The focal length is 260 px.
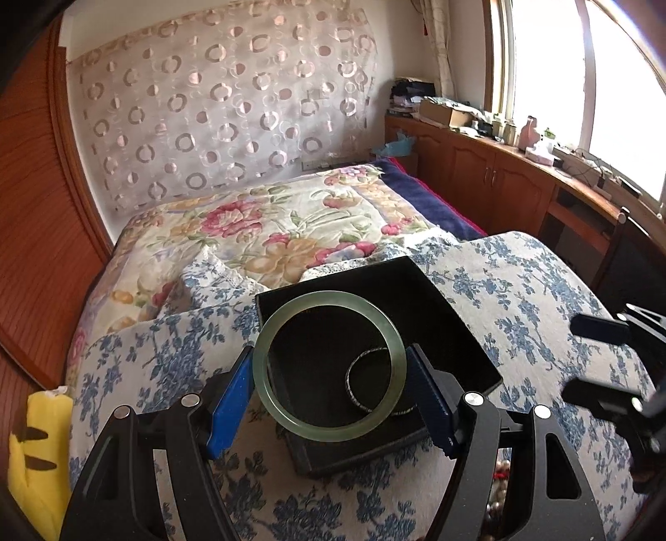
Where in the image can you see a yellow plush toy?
[36, 450]

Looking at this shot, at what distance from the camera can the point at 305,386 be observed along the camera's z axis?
0.178 m

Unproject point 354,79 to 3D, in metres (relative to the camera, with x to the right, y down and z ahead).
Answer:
(0.168, -1.573, 1.508)

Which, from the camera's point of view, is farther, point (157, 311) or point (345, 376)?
point (157, 311)

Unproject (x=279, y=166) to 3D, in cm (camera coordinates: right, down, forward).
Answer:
(-41.6, -92.4, 184.4)

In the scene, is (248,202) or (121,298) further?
(248,202)

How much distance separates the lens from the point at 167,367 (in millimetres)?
198

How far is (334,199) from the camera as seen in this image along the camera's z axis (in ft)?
3.429

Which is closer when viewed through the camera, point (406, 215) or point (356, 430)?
point (356, 430)

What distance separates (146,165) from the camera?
137.8 cm

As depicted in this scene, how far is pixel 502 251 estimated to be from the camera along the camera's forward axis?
0.987ft

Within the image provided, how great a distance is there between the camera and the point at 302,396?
17.1 centimetres

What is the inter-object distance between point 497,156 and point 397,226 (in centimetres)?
84.5

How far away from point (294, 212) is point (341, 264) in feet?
1.367

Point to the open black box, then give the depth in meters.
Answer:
(450, 329), 0.167 meters

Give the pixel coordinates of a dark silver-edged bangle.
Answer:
[354,385]

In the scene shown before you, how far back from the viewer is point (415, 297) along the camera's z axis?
0.202 metres

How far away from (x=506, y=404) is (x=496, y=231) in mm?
1420

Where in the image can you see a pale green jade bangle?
(267, 366)

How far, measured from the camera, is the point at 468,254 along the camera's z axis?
29.6 cm

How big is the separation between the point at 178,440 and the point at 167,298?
2.256 ft
